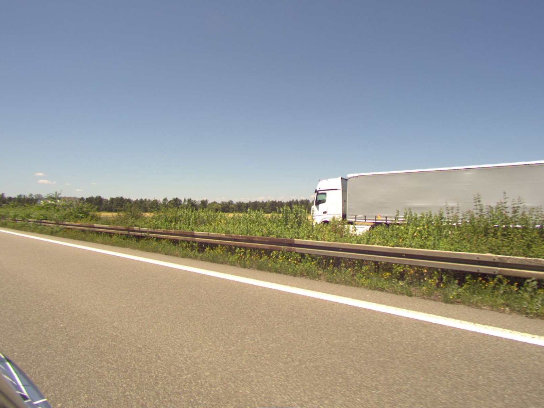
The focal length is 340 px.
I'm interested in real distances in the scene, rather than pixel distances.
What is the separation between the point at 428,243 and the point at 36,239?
17.7m

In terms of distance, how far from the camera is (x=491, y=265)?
514cm

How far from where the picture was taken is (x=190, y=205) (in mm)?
14132

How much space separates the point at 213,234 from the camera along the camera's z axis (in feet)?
32.6

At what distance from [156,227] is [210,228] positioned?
268 cm

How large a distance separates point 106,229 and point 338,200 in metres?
13.2

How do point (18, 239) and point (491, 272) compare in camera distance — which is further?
point (18, 239)

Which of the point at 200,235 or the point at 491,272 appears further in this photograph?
the point at 200,235

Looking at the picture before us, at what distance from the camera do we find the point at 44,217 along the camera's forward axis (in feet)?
72.5

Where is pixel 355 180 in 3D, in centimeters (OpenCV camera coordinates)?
(518, -143, 2078)

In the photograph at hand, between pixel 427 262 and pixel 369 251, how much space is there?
1.10 meters

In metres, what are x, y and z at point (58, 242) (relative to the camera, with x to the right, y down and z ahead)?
(-9.53, 1.66, 15.47)

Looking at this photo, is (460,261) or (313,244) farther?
(313,244)

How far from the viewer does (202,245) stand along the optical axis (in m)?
10.7

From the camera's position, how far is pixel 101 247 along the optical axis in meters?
13.2

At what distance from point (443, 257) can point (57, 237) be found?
18869 millimetres

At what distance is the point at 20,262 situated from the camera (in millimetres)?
9707

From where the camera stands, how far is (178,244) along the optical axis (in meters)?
11.9

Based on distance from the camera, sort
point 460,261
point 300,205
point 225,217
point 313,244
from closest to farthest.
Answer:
point 460,261
point 313,244
point 300,205
point 225,217

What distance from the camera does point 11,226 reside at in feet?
85.1

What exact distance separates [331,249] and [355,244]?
56 centimetres

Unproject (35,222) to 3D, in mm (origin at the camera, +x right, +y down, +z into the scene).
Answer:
(-15703, 1221, 23023)

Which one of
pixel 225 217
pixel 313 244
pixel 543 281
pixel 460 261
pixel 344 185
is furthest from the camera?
pixel 344 185
